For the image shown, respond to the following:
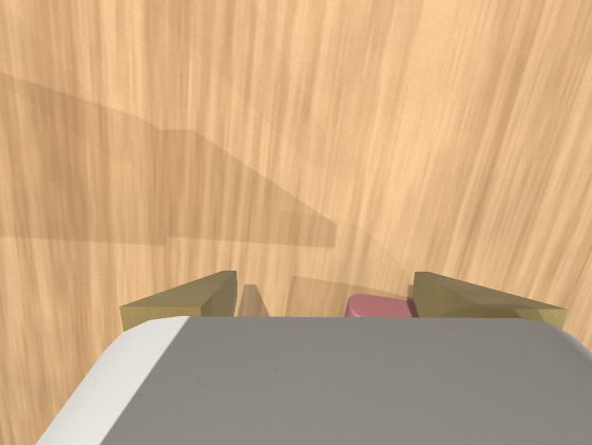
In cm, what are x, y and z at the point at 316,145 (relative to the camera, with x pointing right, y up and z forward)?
(0.7, 2.7, 13.8)

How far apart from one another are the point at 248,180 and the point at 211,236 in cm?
2.7

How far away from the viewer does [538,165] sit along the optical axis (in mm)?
140

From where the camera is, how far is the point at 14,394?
177 mm

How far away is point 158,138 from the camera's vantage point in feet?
0.454

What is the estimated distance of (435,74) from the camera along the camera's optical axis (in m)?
0.130

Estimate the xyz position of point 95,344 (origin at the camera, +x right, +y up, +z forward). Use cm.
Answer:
(-8.6, -5.2, 16.8)

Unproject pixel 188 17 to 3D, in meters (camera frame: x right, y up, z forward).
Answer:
(-0.034, 0.065, 0.126)

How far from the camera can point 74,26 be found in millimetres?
127

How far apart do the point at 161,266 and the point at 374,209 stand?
3.37 inches

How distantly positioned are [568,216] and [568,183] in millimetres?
13

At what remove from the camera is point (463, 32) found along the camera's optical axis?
0.413 ft

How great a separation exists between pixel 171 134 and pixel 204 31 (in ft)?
0.116

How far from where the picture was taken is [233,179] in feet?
0.468

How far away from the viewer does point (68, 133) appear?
0.138 m

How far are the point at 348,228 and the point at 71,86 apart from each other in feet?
0.355

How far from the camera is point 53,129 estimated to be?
0.452ft

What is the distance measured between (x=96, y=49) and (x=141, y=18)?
1.8 cm
